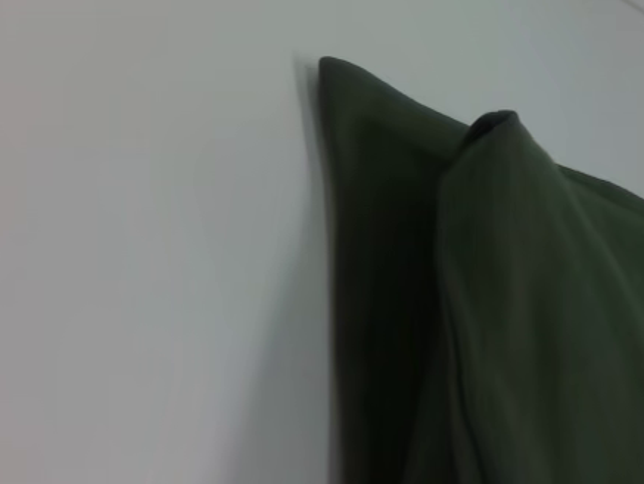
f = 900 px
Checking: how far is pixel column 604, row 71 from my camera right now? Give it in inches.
16.5
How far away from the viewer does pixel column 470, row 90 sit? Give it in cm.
34.6
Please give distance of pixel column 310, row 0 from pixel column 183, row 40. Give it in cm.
6.4
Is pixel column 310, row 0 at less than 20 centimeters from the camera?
no
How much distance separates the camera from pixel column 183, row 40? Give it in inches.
10.6
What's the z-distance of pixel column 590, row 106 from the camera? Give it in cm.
39.4
